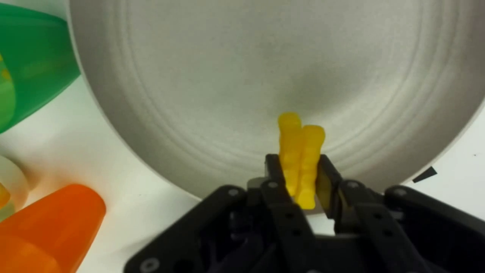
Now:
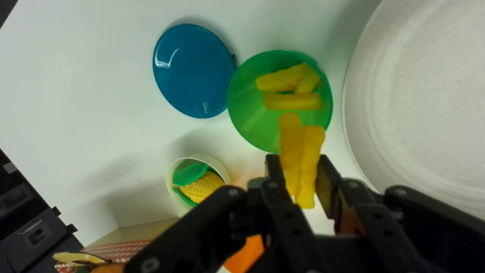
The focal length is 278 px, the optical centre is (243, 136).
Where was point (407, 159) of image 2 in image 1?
[192, 132]
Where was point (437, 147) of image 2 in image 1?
[217, 115]
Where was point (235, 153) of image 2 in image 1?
[21, 147]
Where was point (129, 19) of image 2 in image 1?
out of view
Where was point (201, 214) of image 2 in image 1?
on the gripper
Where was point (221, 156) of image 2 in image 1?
[8, 153]
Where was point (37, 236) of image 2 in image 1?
out of view
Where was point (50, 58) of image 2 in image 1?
out of view
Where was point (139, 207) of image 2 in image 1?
out of view
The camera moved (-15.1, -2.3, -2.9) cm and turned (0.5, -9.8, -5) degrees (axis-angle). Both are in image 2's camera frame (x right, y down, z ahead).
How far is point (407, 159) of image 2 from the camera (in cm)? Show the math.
Match in image 1: (192, 132)
Lens distortion: small
Corrected for the turn = (192, 132) rotated by (-0.5, 9.8, 5) degrees = (240, 132)
Disparity in x = 240 - 407 = -167 px
Pixels from centre = 240 - 243 = -3 px
Depth = (focal length × move right - pixels from centre × move ahead) / disparity = (278 × (-15.1) - (-3) × (-2.9)) / (-167) = (-4197.8 - 8.7) / (-167) = -4206.5 / (-167) = 25.2 cm
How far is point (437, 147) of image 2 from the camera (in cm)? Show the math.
Match in image 1: (217, 115)
Lens distortion: small
Corrected for the turn = (217, 115) rotated by (-0.5, 9.8, 5) degrees = (266, 117)
Disparity in x = 266 - 437 = -171 px
Pixels from centre = 266 - 243 = 23 px
Depth = (focal length × move right - pixels from centre × move ahead) / disparity = (278 × (-15.1) - 23 × (-2.9)) / (-171) = (-4197.8 - (-66.7)) / (-171) = -4131.1 / (-171) = 24.2 cm
